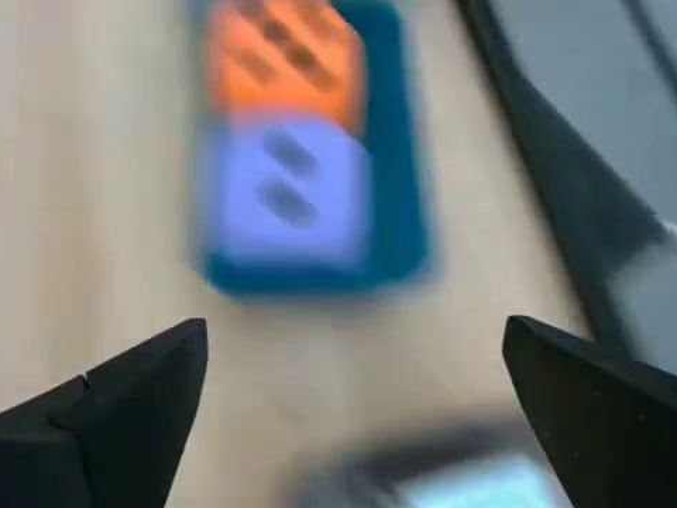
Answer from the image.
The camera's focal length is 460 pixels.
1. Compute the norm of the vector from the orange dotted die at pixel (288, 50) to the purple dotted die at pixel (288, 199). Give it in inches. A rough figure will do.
4in
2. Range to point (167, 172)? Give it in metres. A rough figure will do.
0.31m
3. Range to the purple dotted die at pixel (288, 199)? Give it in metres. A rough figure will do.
0.23m
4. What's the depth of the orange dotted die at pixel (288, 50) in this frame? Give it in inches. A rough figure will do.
10in
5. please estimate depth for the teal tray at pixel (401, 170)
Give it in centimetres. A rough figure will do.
26cm
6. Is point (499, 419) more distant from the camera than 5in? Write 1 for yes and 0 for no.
1
